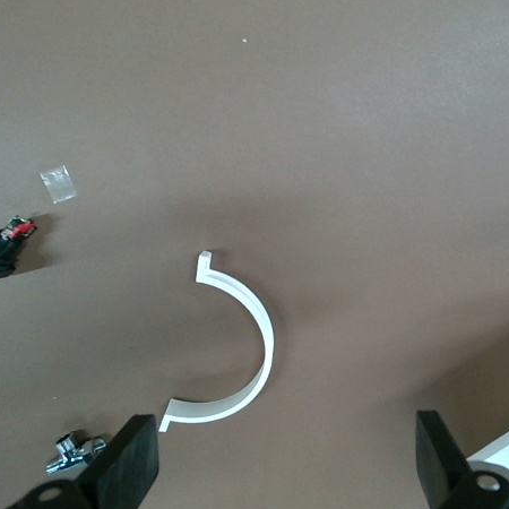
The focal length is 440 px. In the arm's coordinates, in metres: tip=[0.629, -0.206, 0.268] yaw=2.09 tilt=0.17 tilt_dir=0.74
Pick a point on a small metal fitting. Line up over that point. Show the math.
Small metal fitting: at (76, 451)
Spot straight below the gripper: (295, 249)
Error right in the image: about -0.237 m
Error up in the image: about -0.210 m
Image right, in the arm's axes = (cos(yaw), sin(yaw)) = (cos(2.09), sin(2.09)) = (-0.496, 0.868)
Image up, in the arm's axes = (-sin(yaw), cos(yaw)) = (-0.868, -0.496)
Move = error right * image right + error up * image up = -0.237 * (-0.496, 0.868) + (-0.210) * (-0.868, -0.496) = (0.300, -0.102) m
Goal = tip + move = (0.629, -0.206) + (0.300, -0.102) = (0.929, -0.308) m
Length of the move = sqrt(0.300^2 + (-0.102)^2) = 0.317 m
Lined up to begin with (within 0.02 m)? 0.317 >= 0.02, so no
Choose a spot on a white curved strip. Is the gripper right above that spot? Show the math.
White curved strip: at (181, 412)
Spot straight below the gripper: (295, 249)
Error right in the image: about -0.124 m
Error up in the image: about -0.168 m
Image right, in the arm's axes = (cos(yaw), sin(yaw)) = (cos(2.09), sin(2.09)) = (-0.496, 0.868)
Image up, in the arm's axes = (-sin(yaw), cos(yaw)) = (-0.868, -0.496)
Move = error right * image right + error up * image up = -0.124 * (-0.496, 0.868) + (-0.168) * (-0.868, -0.496) = (0.207, -0.024) m
Goal = tip + move = (0.629, -0.206) + (0.207, -0.024) = (0.836, -0.230) m
Length of the move = sqrt(0.207^2 + (-0.024)^2) = 0.208 m
Lined up (within 0.02 m)? 0.208 >= 0.02, so no
